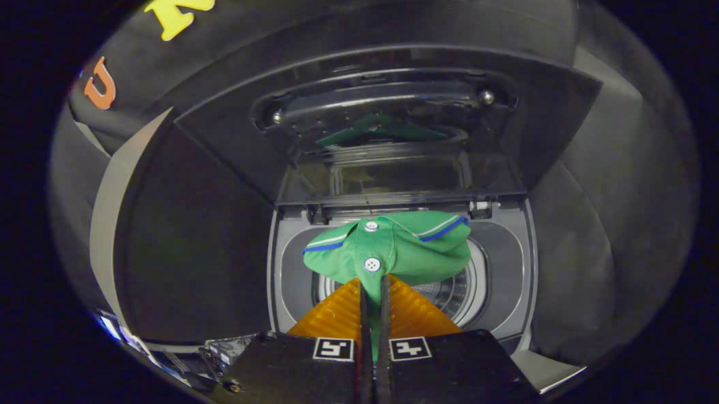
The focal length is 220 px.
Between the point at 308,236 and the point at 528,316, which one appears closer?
the point at 528,316

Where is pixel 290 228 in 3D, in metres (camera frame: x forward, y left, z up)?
(0.323, 0.106, -0.046)

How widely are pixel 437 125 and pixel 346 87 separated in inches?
2.96

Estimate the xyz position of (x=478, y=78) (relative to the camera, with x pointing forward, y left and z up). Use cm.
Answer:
(10.9, -7.9, 9.5)

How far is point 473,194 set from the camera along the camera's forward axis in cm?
24.9

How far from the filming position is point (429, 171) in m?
0.214

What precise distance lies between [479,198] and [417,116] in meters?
0.174

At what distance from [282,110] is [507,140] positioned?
0.639 feet

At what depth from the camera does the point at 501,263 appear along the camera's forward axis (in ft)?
0.832

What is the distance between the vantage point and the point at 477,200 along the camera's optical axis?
0.262 m

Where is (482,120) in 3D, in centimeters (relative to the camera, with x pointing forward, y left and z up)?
(14.0, -9.5, 7.3)

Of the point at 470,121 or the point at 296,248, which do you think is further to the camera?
the point at 296,248

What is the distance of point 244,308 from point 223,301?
47 mm

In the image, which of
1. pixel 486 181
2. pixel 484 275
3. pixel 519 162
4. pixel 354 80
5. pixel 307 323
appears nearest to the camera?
pixel 307 323

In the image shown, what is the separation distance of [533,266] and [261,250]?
0.414 meters

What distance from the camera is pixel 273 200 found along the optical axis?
1.025ft

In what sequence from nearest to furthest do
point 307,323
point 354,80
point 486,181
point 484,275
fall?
1. point 307,323
2. point 354,80
3. point 486,181
4. point 484,275

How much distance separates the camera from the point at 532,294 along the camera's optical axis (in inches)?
7.70

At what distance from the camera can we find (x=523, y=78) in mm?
96

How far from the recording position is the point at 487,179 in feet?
0.709

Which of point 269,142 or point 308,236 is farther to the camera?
point 308,236

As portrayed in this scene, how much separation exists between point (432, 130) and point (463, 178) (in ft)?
0.297

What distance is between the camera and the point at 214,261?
0.245 metres
